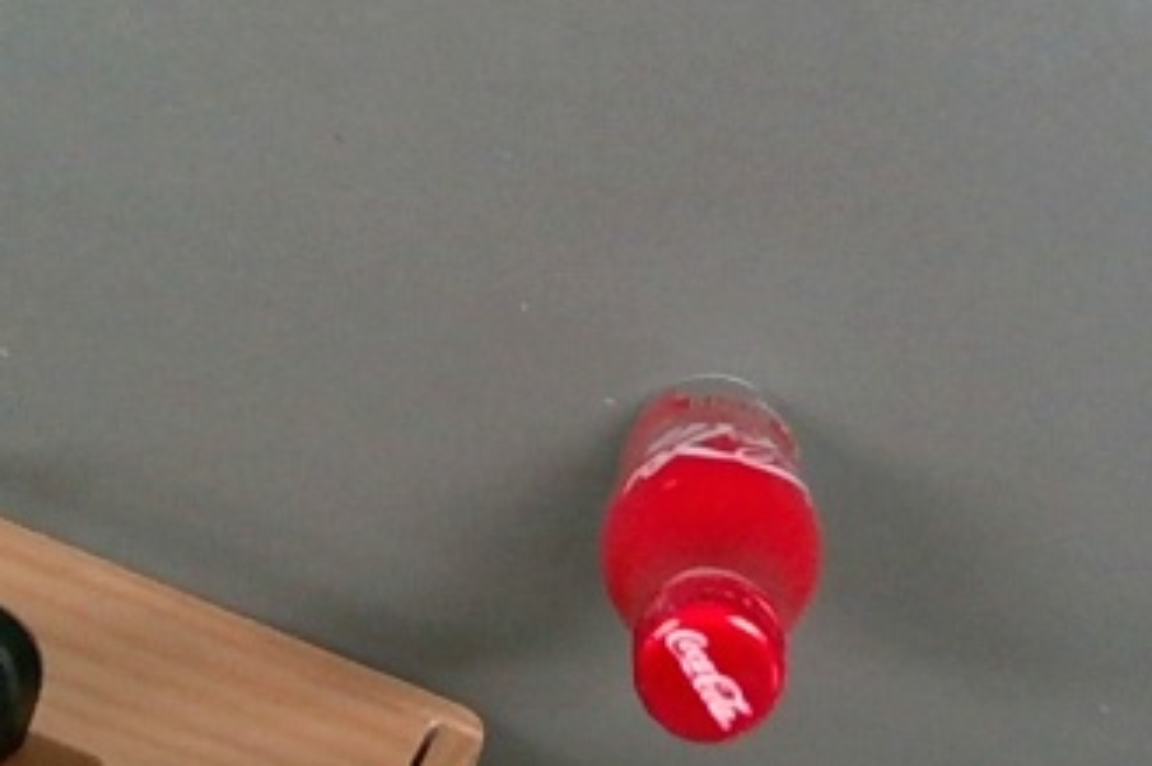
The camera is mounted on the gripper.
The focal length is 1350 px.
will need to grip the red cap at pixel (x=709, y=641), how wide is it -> 2.7 cm.
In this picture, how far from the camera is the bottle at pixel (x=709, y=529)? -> 29.2 cm.
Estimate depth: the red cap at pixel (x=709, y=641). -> 24.4 cm.
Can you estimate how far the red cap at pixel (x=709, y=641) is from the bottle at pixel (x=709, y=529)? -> 5.1 cm.
